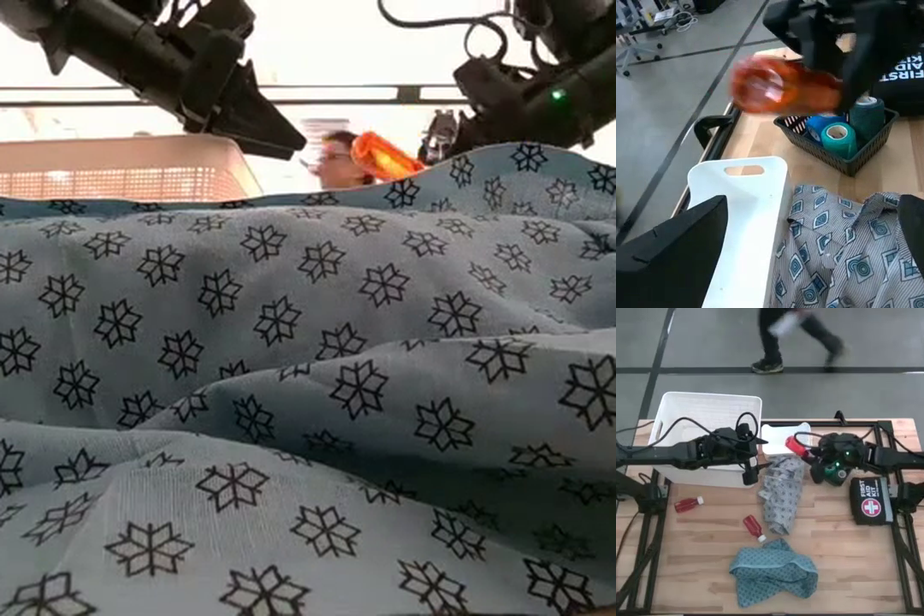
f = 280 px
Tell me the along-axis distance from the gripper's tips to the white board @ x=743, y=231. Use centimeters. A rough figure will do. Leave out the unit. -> 21
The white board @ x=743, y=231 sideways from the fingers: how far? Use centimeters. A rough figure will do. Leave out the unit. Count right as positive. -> -7
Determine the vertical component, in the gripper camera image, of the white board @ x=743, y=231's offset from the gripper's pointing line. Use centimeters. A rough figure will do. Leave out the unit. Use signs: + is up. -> -16
